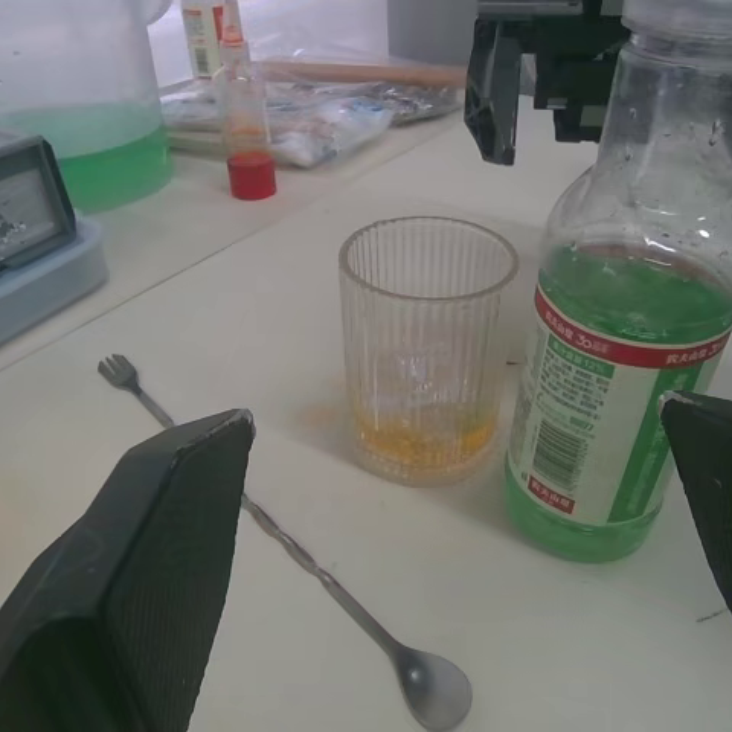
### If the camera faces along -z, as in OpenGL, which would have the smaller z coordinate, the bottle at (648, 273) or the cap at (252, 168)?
The cap.

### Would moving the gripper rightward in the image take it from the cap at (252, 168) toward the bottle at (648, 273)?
Yes.

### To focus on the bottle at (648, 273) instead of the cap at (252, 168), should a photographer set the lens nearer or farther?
Nearer.

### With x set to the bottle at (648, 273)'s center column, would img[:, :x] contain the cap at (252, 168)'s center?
Yes.

